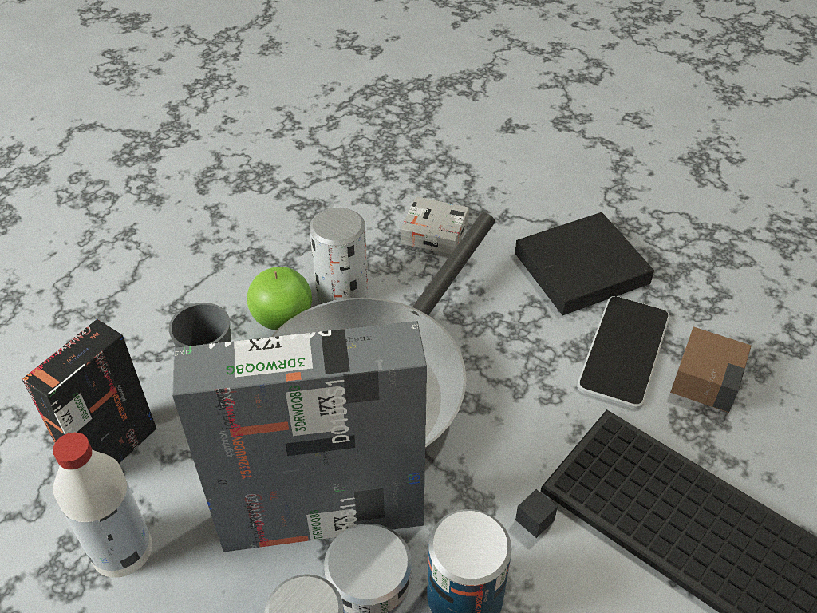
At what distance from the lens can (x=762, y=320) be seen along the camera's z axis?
113.2 cm

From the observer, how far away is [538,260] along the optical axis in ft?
3.829

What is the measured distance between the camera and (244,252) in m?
1.216

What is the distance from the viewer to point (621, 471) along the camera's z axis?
96.7cm

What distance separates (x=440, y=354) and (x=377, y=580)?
294 mm

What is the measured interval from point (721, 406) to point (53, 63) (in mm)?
1187

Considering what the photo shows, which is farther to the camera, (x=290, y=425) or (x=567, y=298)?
(x=567, y=298)

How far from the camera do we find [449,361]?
105.2 cm

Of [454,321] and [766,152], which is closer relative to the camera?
[454,321]

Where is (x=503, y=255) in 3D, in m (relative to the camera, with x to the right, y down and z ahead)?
(0.127, -0.069, 1.212)

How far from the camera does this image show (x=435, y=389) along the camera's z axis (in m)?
1.057

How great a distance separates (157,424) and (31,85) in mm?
743

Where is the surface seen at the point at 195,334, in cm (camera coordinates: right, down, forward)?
(-24.6, 3.2, 104.7)

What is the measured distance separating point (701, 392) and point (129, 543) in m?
0.635

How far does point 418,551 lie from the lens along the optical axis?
92.4 cm

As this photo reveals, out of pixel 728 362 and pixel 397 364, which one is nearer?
pixel 397 364

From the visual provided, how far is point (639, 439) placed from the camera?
0.994m
